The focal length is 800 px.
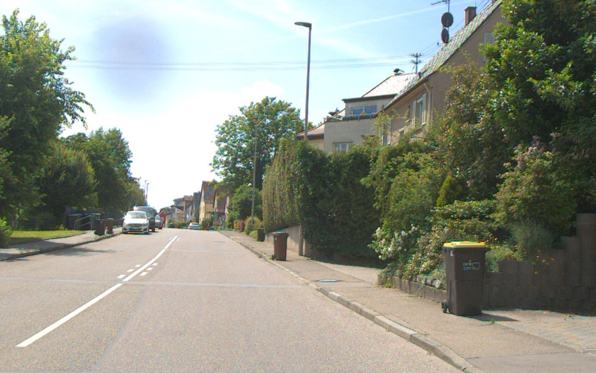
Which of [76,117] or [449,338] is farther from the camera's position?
[76,117]

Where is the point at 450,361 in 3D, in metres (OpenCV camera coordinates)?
(1.67, 1.82, 8.76)

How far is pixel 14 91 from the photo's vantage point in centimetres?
3265

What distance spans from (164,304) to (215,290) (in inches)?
116

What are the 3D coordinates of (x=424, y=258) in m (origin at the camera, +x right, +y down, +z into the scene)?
(2.46, 1.34, 15.63)

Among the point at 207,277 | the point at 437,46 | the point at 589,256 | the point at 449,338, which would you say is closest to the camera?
the point at 449,338

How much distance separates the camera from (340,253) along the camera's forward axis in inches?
1166

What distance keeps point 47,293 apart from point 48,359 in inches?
278

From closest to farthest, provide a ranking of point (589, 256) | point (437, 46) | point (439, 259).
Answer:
point (589, 256), point (439, 259), point (437, 46)

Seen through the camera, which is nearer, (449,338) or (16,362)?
(16,362)

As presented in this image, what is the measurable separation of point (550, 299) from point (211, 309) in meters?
5.75

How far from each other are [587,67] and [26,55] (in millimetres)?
24349

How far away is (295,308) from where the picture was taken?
14054mm

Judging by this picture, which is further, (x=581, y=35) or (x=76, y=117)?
(x=76, y=117)

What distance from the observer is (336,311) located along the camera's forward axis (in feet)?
44.5

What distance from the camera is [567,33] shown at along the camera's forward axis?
49.6ft

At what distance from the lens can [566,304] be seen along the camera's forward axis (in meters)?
13.7

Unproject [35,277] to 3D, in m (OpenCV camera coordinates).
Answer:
(-6.14, 2.03, 18.55)

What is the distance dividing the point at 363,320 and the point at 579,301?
3.98m

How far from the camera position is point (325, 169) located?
2979 centimetres

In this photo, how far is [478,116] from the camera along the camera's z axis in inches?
652

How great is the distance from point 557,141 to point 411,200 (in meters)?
3.65

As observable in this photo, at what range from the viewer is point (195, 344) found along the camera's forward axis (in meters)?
9.68
